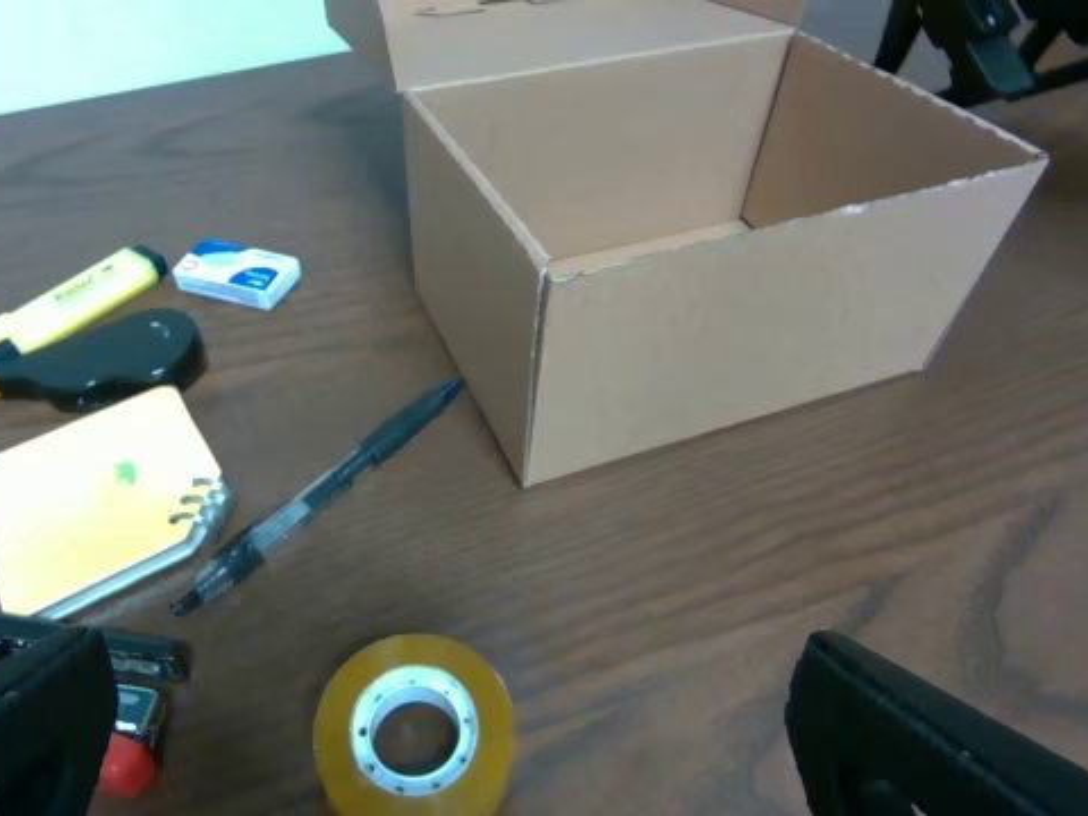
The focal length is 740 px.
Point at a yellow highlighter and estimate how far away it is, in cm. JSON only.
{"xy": [23, 329], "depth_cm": 32.9}
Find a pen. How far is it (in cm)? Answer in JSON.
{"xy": [255, 542], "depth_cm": 25.9}
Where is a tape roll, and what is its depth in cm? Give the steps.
Location: (418, 669)
Opposite edges: (316, 725), (513, 725)
Size in pixels = 513 − 316 = 197 px
True size ≈ 5.4 cm
Distance = focal length × true size / size in pixels = 740 × 5.4 / 197 = 20.3 cm
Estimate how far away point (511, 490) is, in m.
0.280
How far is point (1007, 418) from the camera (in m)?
0.301
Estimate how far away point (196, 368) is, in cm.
32.1
